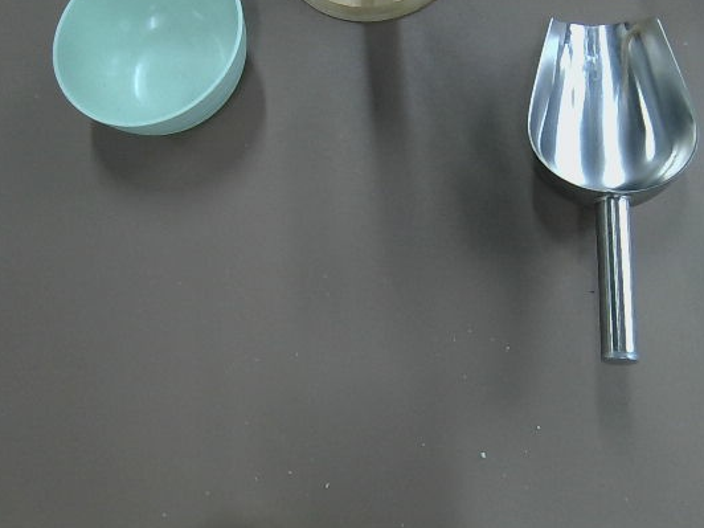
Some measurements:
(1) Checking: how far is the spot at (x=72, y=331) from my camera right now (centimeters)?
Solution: Around 43.3 cm.
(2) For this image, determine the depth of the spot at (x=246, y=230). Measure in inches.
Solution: 16.8 in from the camera.
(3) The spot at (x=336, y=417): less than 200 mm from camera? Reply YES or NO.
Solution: NO
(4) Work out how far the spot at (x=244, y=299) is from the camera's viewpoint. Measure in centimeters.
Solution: Looks like 41.6 cm.
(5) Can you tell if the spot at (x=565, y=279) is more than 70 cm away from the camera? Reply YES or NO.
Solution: NO
